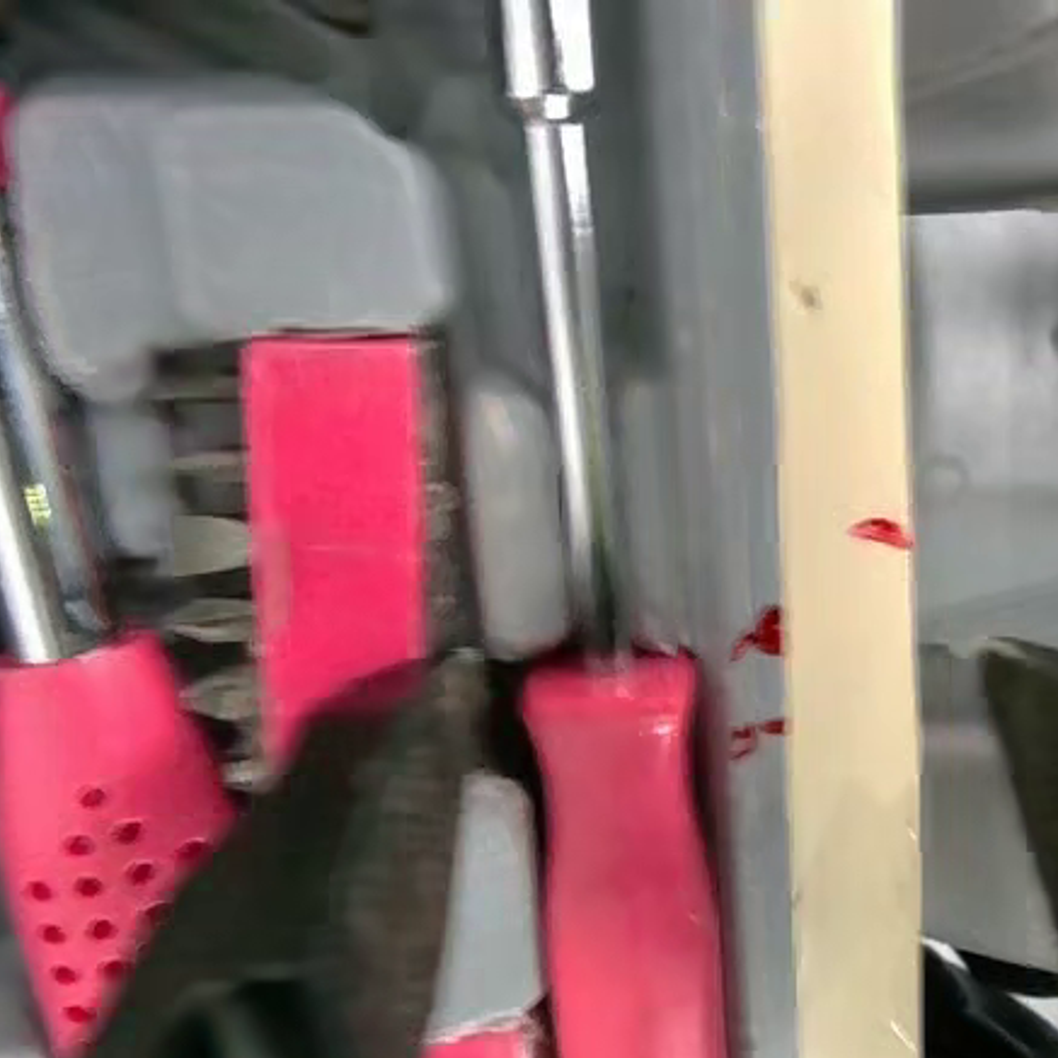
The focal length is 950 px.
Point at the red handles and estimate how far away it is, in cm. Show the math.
Position in the image: (613, 943)
Edges: (548, 921), (719, 904)
Span in pixels = √((719 − 548)² + (921 − 904)²) = 172 px
Physical span ≈ 2.0 cm
Depth = focal length × physical span / span in pixels = 950 × 2.0 / 172 = 11.0 cm
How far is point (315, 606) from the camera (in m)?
0.091
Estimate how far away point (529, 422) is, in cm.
10.0
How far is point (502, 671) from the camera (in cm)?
10.5
